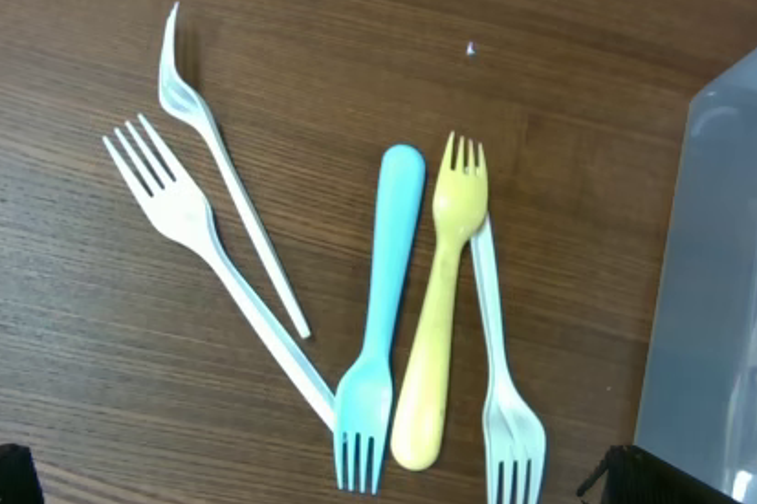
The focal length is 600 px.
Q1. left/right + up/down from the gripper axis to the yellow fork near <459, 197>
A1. right: 64 mm, down: 24 mm

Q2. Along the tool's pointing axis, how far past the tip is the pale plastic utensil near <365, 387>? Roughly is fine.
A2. 140 mm

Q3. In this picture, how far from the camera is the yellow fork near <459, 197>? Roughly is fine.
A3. 282 mm

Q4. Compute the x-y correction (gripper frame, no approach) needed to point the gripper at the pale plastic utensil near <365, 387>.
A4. right: 19 mm, down: 92 mm

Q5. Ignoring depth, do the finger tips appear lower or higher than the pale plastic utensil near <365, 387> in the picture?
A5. lower

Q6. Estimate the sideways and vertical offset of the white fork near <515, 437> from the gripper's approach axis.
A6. right: 85 mm, down: 112 mm

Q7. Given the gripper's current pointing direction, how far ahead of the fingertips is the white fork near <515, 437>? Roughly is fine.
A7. 131 mm

